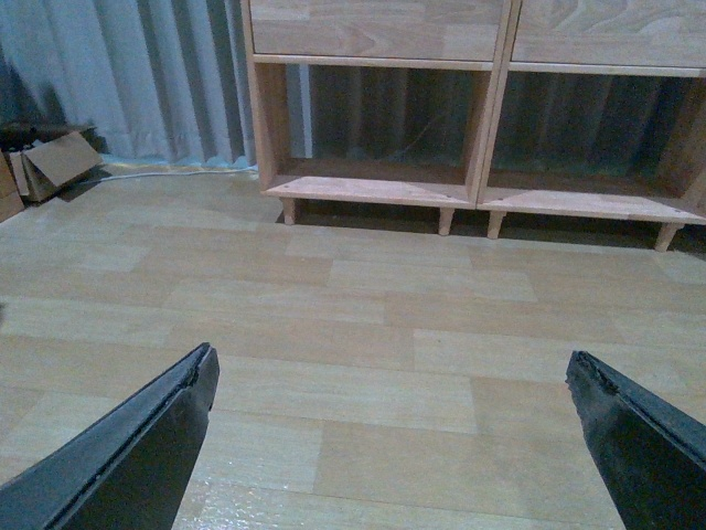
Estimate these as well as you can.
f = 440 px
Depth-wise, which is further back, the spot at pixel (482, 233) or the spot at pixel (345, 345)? Out of the spot at pixel (482, 233) and the spot at pixel (345, 345), the one further from the camera is the spot at pixel (482, 233).
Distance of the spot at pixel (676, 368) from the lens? From the viewpoint of this photo, the spot at pixel (676, 368) is 83.0 centimetres away.
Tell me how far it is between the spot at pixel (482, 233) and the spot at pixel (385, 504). Going straight from the spot at pixel (482, 233) to the spot at pixel (385, 504) covers 84.8 centimetres.
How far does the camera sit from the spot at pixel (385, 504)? Along the camera's viewing axis, the spot at pixel (385, 504) is 60.5 centimetres out.
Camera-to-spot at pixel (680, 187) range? Measured from the camera, the spot at pixel (680, 187) is 128.6 centimetres away.
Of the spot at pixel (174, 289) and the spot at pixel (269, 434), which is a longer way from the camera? Of the spot at pixel (174, 289) and the spot at pixel (269, 434), the camera is farther from the spot at pixel (174, 289).
